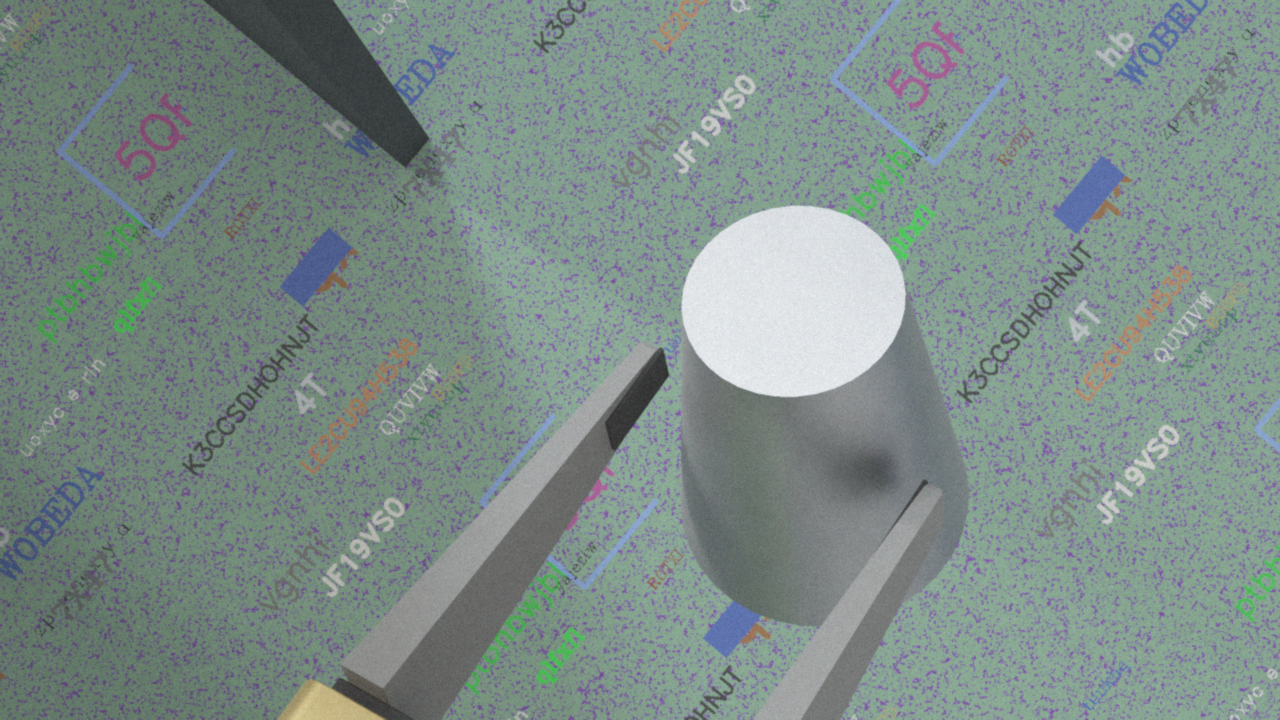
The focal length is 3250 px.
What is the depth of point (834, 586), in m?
0.806
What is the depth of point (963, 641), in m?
1.689
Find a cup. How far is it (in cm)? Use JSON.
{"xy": [806, 413], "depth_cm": 74.9}
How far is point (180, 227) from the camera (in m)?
1.695
